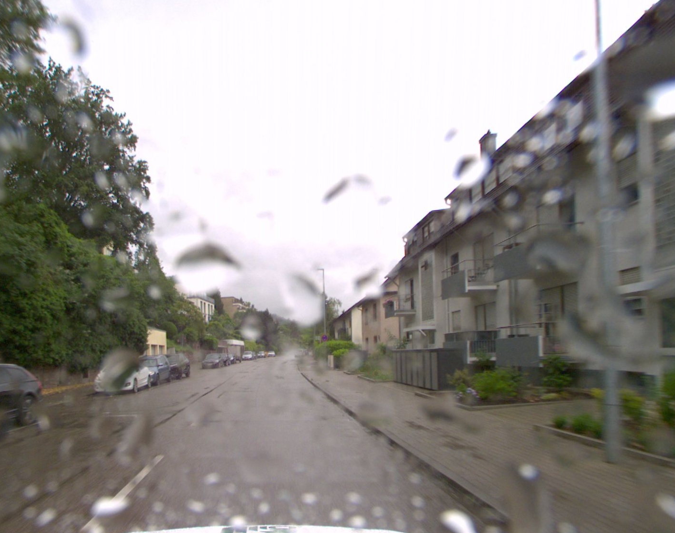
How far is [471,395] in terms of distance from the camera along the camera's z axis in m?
12.9

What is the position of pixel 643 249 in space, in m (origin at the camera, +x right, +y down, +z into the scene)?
(6.71, -0.23, 12.15)

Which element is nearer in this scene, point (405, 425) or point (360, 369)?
point (405, 425)

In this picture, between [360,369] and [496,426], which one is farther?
[360,369]

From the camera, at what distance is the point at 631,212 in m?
13.6

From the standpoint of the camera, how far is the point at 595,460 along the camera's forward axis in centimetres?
630

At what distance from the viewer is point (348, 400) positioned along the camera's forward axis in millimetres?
13698

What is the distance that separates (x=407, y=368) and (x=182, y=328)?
1956 inches

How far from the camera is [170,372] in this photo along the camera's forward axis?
24745 millimetres

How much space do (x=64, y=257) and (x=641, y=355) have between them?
23.9 m

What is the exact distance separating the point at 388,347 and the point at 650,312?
2162 centimetres

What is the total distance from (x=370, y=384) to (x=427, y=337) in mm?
8184

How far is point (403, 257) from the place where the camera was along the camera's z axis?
34365 millimetres

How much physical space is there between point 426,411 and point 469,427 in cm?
211

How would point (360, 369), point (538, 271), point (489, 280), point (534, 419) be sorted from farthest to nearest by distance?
point (360, 369) → point (489, 280) → point (538, 271) → point (534, 419)

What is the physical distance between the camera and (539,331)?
48.0ft

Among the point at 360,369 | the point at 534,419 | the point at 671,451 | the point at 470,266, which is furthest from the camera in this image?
the point at 360,369

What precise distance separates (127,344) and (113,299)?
25.1ft

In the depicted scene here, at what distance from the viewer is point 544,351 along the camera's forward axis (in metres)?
14.6

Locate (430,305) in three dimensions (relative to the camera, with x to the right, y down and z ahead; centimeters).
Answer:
(483, 225, 2653)

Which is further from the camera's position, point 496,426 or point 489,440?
point 496,426

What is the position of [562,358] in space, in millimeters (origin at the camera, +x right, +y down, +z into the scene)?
(6177, 2677, 14173)

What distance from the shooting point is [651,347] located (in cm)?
1163
